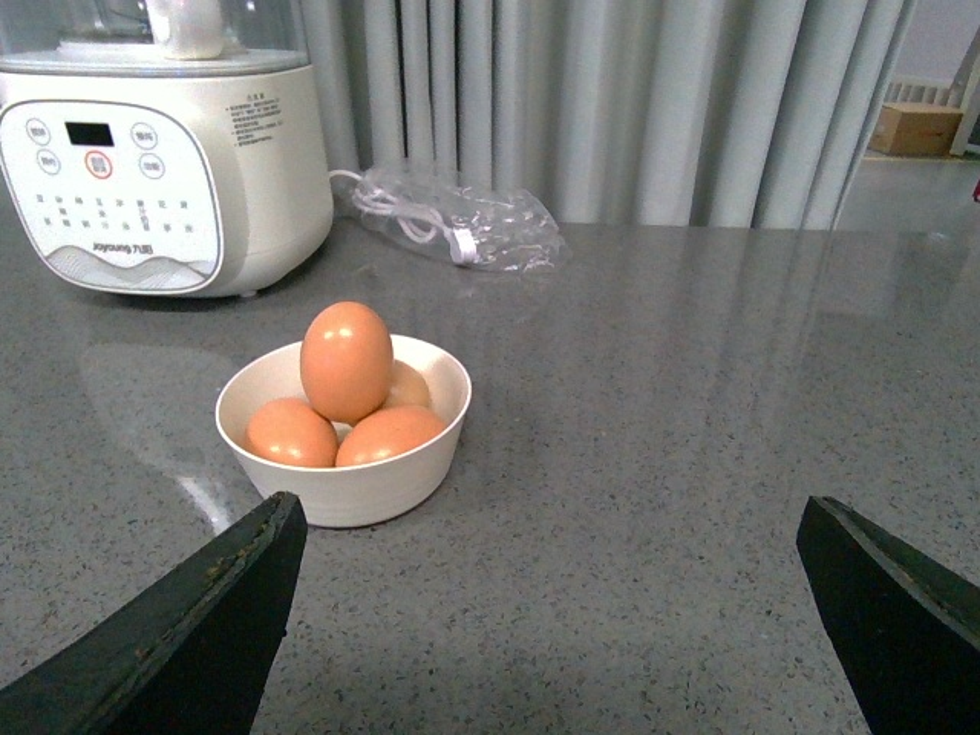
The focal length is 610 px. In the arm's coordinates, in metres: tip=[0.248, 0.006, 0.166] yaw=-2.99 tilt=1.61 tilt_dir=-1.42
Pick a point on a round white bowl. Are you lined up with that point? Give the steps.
Round white bowl: pixel (345, 483)
Spot straight below the gripper: below the picture
Offset right in the picture ≈ -0.070 m
Offset up in the picture ≈ 0.120 m
Picture right, in the arm's axes = (cos(yaw), sin(yaw)) = (cos(-2.99), sin(-2.99)) = (-0.989, -0.151)
Picture up, in the arm's axes = (-sin(yaw), cos(yaw)) = (0.151, -0.989)
Move = offset right * picture right + offset up * picture up = -0.070 * (-0.989, -0.151) + 0.120 * (0.151, -0.989) = (0.087, -0.108) m
New position = tip + move = (0.248, 0.006) + (0.087, -0.108) = (0.335, -0.102) m
Length of the move = sqrt(0.087^2 + (-0.108)^2) = 0.139 m
Lined up (within 0.02 m)? 0.139 >= 0.02, so no
